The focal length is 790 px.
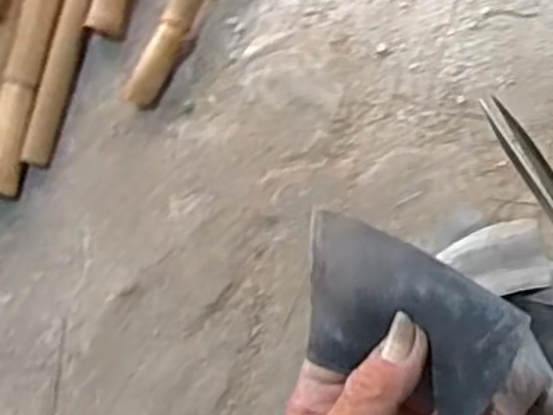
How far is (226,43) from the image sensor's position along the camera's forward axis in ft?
2.68

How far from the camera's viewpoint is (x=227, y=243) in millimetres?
775

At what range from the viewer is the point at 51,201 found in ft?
2.80

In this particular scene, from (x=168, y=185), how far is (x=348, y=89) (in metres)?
0.20

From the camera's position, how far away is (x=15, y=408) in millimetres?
835

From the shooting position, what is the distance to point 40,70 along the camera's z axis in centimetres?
85.7

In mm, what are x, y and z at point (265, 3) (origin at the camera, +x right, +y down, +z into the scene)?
(-6, -197, 815)

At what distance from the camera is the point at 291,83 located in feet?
2.55

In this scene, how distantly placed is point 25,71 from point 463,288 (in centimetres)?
65.3

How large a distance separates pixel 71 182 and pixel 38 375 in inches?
7.57

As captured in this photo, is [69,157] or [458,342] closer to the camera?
[458,342]

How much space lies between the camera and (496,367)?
29.7 centimetres

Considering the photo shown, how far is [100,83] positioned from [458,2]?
14.25 inches

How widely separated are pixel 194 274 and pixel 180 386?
0.11 m

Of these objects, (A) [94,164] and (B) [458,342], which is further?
(A) [94,164]

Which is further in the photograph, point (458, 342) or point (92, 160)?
point (92, 160)

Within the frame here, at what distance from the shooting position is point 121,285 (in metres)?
0.80

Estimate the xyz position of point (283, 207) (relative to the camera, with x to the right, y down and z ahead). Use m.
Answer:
(0.009, 0.001, 0.753)

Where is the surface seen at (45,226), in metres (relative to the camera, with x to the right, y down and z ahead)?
(-0.224, 0.022, 0.853)

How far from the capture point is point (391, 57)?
2.470ft

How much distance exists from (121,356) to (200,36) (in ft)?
1.04
